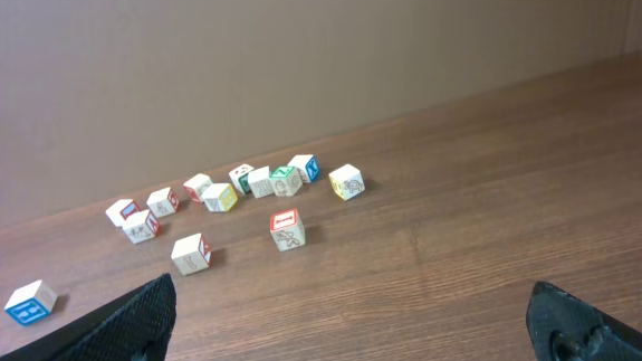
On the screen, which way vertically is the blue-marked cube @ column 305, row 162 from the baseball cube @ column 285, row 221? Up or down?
Up.
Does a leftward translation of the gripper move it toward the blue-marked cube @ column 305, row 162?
Yep.
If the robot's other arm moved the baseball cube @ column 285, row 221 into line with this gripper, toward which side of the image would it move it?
Right.
